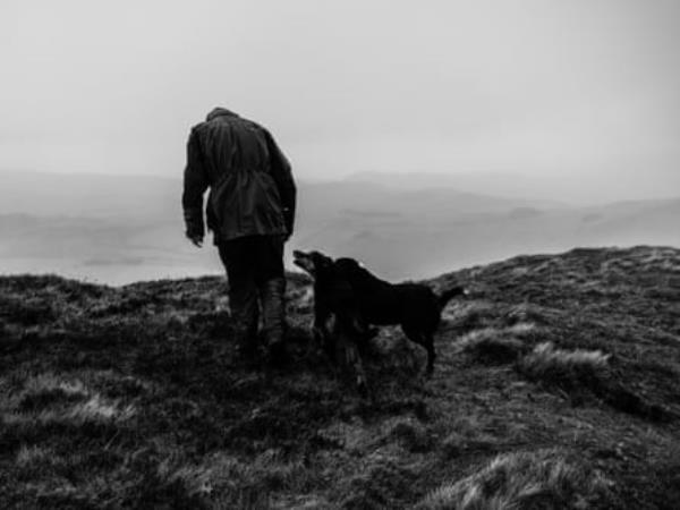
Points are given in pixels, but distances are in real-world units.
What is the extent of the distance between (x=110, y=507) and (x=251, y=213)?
384cm

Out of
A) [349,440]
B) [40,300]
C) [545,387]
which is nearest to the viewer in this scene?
[349,440]

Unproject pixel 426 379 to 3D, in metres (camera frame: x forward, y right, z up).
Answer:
(7.42, 1.16, -1.66)

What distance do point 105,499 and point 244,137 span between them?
4.42 meters

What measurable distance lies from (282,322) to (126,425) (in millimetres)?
2451

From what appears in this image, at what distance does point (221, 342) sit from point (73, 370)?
2124 millimetres

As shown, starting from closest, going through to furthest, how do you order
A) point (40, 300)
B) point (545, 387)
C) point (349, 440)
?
point (349, 440) → point (545, 387) → point (40, 300)

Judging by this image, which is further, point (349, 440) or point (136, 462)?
point (349, 440)

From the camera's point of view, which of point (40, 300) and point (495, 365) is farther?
point (40, 300)

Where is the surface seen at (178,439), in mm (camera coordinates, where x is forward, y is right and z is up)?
(4938, -1434, -1635)

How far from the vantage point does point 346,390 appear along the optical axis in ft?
21.7

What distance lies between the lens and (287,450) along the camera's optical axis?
4.94 meters

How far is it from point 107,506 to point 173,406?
1996 mm

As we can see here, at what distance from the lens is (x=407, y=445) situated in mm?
5234

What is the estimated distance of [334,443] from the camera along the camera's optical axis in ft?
16.9

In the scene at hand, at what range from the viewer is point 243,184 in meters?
6.87

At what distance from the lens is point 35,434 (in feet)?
15.1

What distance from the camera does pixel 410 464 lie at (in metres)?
4.88

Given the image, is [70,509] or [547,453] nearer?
[70,509]

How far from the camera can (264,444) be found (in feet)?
16.3

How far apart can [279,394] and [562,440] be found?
9.88ft

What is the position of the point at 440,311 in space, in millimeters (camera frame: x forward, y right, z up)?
(7613, 1373, -768)

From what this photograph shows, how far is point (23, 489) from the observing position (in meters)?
3.74
